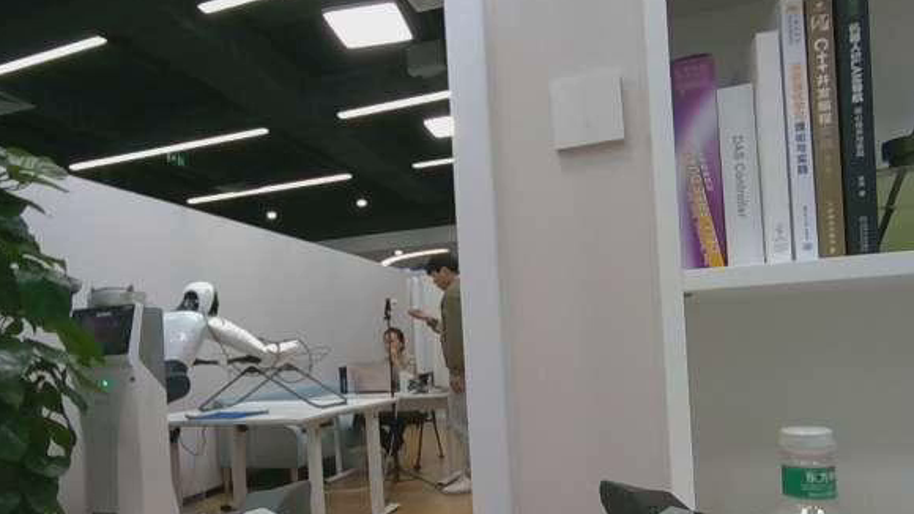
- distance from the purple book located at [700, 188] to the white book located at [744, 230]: 5.5 cm
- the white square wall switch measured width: 8.6 cm
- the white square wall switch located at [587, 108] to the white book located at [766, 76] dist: 25.9 cm
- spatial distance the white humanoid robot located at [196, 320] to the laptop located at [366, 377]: 188.2 cm
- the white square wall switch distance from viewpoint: 77.5 cm
